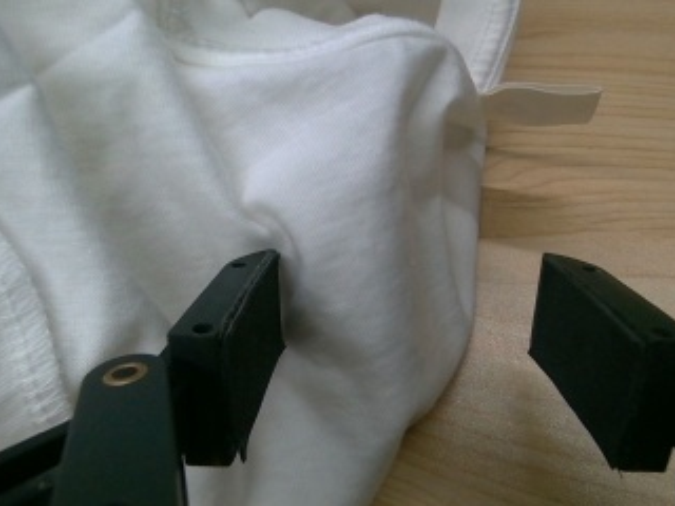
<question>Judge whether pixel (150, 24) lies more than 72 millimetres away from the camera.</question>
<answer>Yes</answer>
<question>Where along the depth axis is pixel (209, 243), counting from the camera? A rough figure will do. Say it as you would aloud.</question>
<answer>Ninety-five millimetres</answer>
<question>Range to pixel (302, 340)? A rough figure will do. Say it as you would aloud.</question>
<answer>Ninety-two millimetres</answer>
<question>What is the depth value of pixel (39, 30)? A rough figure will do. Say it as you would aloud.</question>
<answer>Ninety-seven millimetres</answer>
